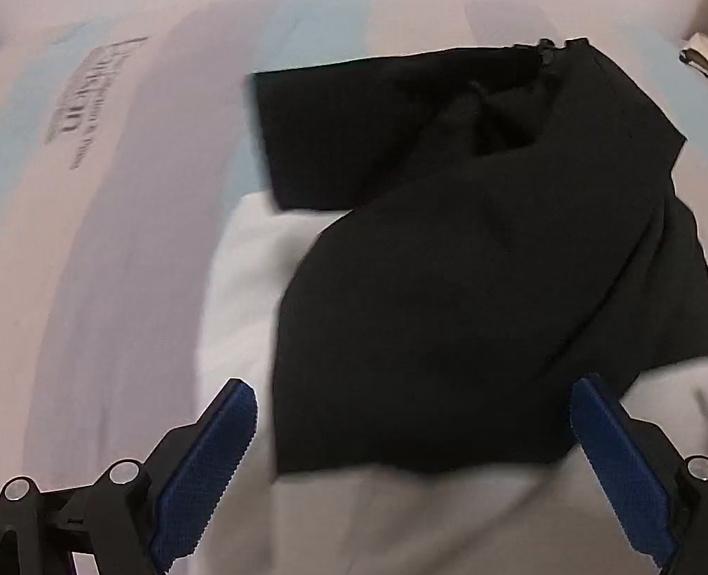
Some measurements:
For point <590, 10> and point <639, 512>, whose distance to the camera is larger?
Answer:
Point <590, 10>
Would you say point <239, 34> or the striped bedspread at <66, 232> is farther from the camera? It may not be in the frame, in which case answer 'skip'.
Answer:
Point <239, 34>
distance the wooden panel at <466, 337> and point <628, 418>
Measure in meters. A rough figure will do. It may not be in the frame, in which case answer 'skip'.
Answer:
skip
